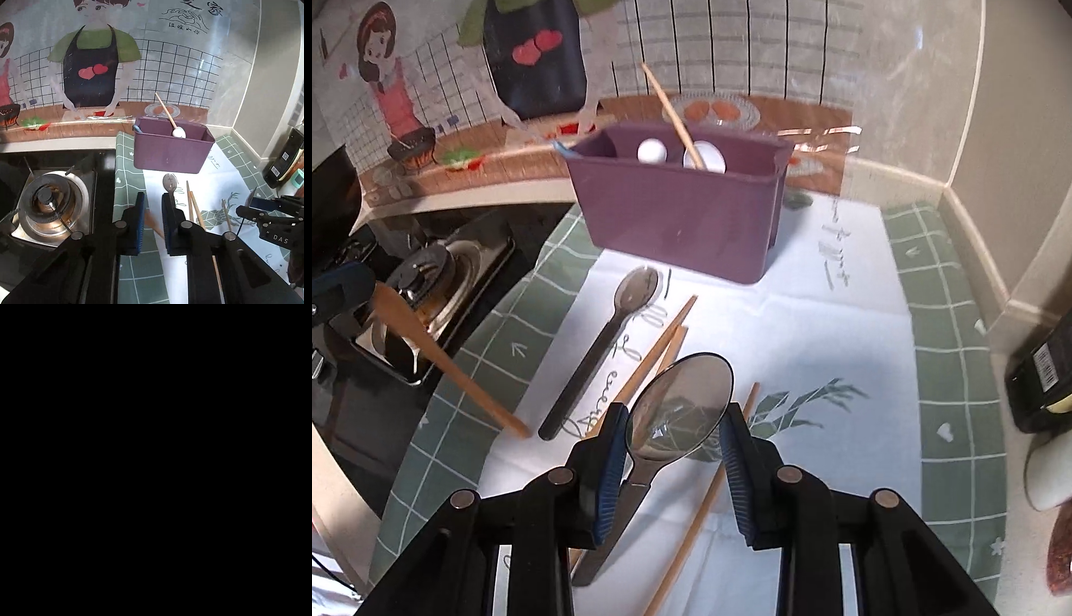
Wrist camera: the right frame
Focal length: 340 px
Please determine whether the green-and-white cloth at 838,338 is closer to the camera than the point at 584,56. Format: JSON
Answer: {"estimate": true}
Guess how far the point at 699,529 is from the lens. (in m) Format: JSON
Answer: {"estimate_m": 0.162}
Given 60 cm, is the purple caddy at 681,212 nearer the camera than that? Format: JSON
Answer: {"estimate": true}
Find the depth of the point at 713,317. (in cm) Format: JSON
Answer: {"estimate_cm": 26.6}
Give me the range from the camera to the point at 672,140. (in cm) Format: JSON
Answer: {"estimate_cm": 28.6}
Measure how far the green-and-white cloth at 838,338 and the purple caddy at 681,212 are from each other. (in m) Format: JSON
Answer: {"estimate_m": 0.158}
